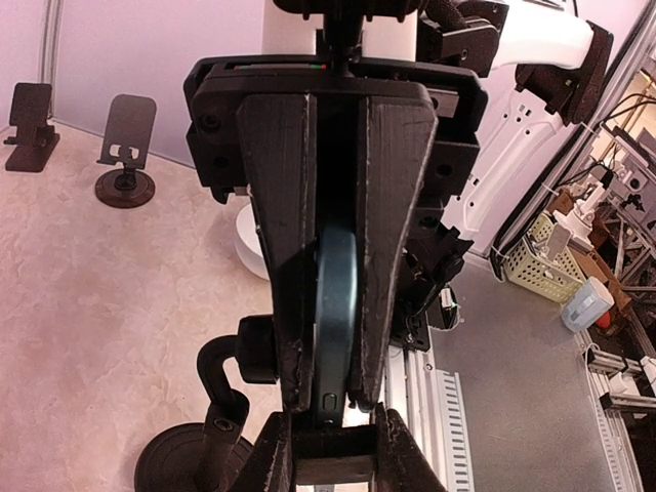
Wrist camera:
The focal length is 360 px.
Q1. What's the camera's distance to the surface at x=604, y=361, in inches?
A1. Somewhere near 23.3 inches.

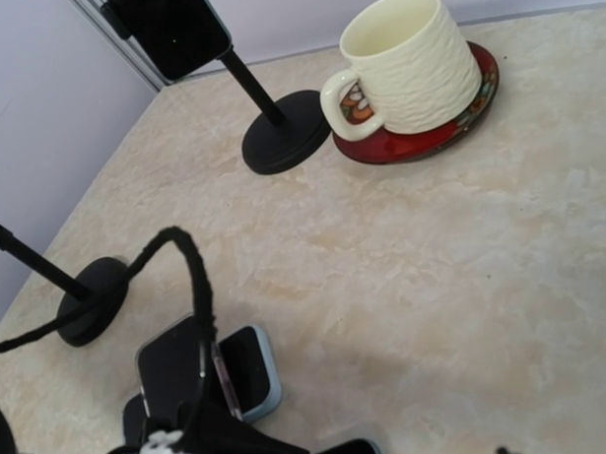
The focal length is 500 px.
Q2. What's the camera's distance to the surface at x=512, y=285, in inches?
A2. Somewhere near 11.8 inches.

